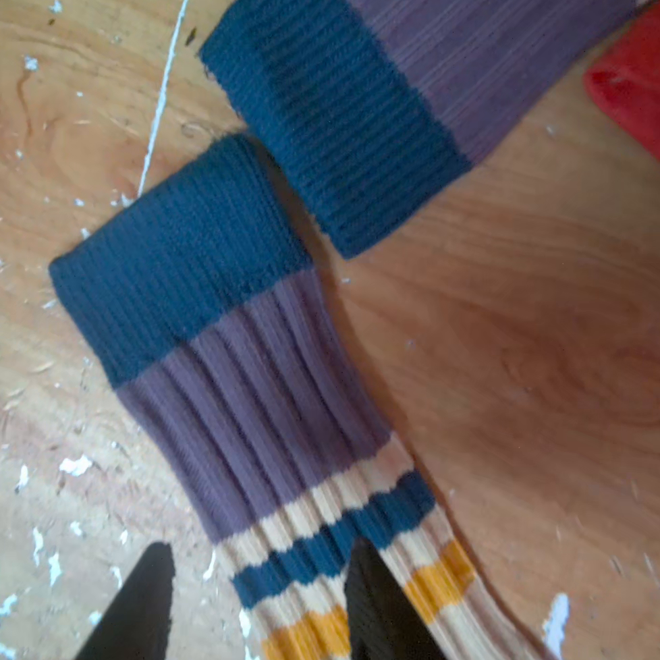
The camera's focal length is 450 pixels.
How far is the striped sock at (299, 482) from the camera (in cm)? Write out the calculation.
Actual size ≈ 6.3 cm
Opposite edges: (208, 535), (390, 431)
Apparent size = √((390 - 208)² + (535 - 431)²) = 210 px
Distance = focal length · actual size / apparent size = 450 · 6.3 / 210 = 13.5 cm
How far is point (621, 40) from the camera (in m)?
0.11
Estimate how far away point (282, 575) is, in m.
0.14
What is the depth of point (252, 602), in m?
0.14
